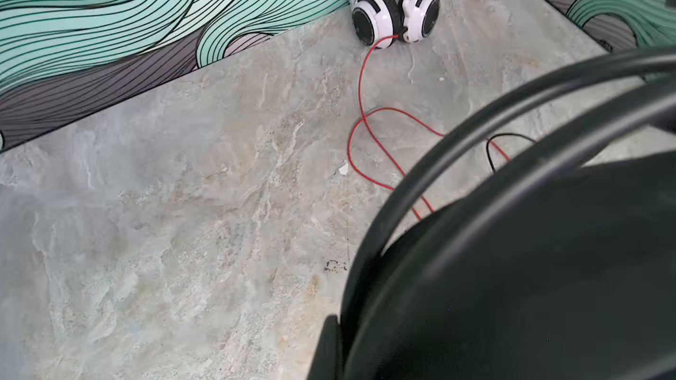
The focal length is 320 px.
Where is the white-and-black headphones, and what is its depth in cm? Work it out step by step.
Position in the image: (382, 17)
Endpoints: (352, 10), (439, 1)
Span in pixels = sqrt((439 - 352)**2 + (10 - 1)**2) = 87 px
Real span ~ 15.6 cm
Depth = focal length * real span / span in pixels = 320 * 15.6 / 87 = 57.4 cm
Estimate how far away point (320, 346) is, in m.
0.081
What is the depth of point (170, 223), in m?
0.474
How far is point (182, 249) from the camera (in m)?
0.456
